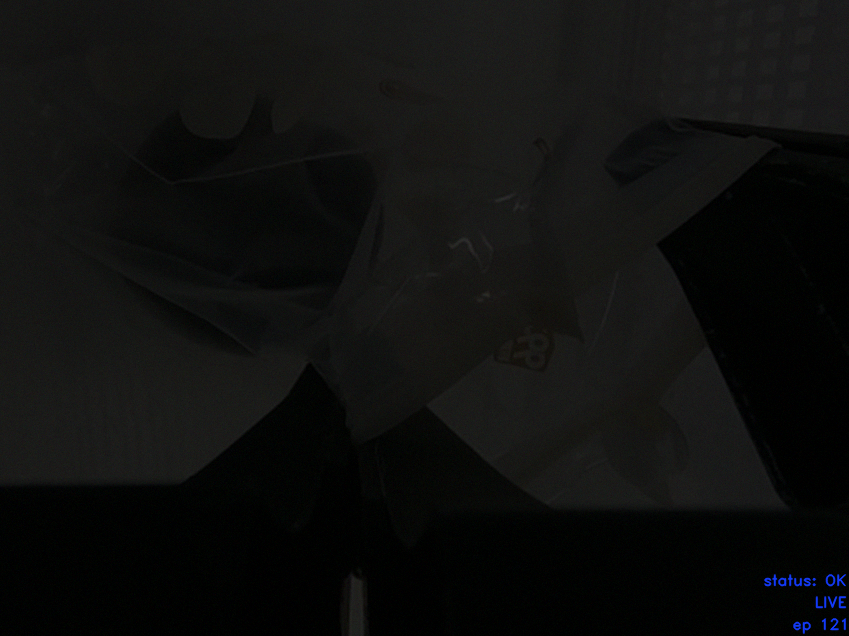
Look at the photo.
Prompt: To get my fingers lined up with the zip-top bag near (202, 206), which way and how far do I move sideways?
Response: left 4.3 centimeters

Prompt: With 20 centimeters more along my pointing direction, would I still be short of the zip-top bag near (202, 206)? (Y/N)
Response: N

